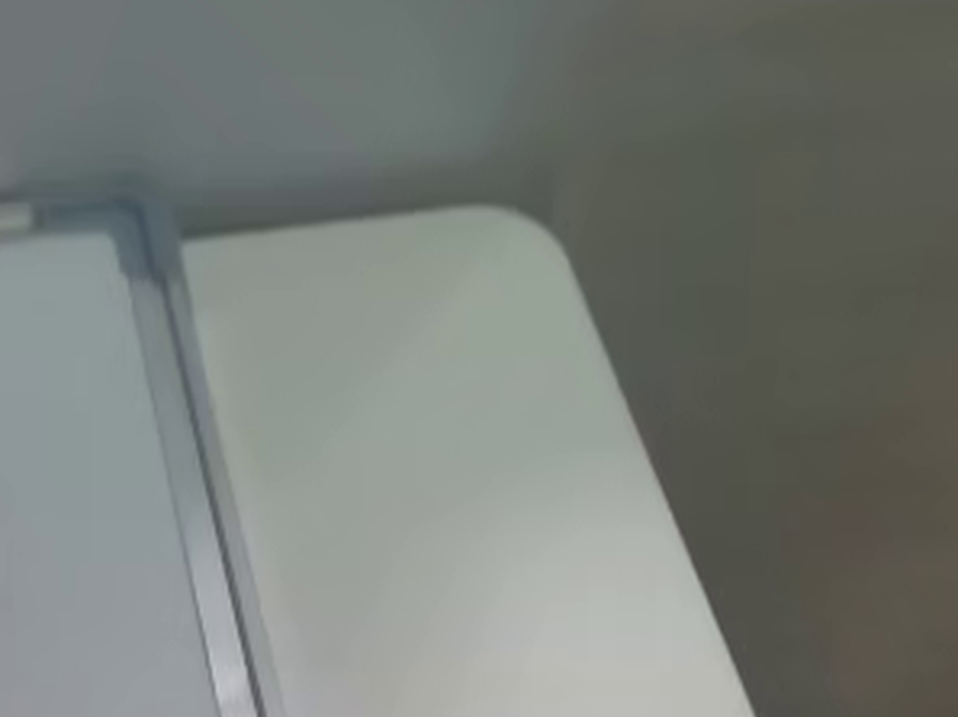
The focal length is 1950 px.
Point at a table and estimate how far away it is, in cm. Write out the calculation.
Position in the image: (429, 548)
Endpoints: (265, 612), (672, 515)
Span in the image = sqrt((672 - 265)**2 + (612 - 515)**2) = 418 px
Real span ~ 13.1 cm
Depth = focal length * real span / span in the image = 1950 * 13.1 / 418 = 61.1 cm
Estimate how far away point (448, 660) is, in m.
0.565
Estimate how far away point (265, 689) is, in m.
0.551
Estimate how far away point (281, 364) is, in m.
0.648
